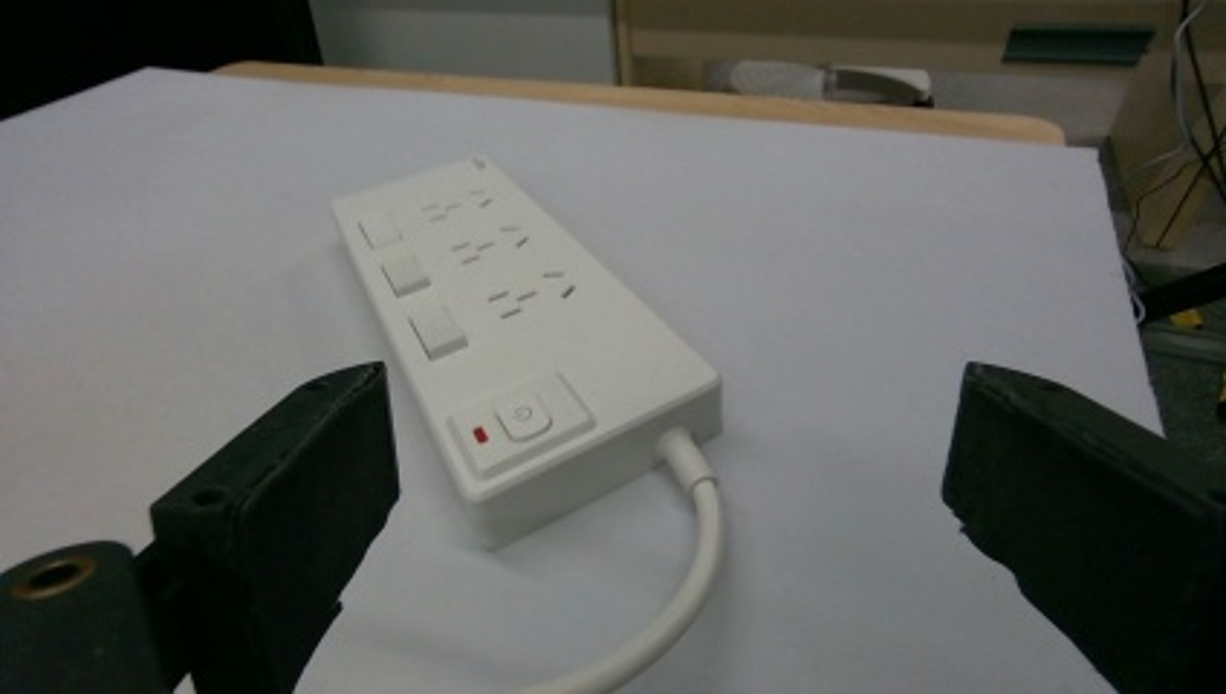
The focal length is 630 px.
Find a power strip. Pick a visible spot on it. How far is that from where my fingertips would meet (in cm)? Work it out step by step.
Where the fingertips would meet: pixel (661, 395), depth ≈ 11.2 cm
Power strip: pixel (556, 377), depth ≈ 19.9 cm
Ahead = object depth - fingertip depth = 19.9 - 11.2 = 8.7 cm
Right of the fingertips ≈ -2.6 cm
Down from the fingertips ≈ 0.1 cm
Distance = √(ahead² + right² + down²) = √(8.7² + (-2.6)² + 0.1²) = 9.1 cm
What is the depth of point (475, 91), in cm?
55.6
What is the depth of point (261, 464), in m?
0.07
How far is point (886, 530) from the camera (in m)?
0.18
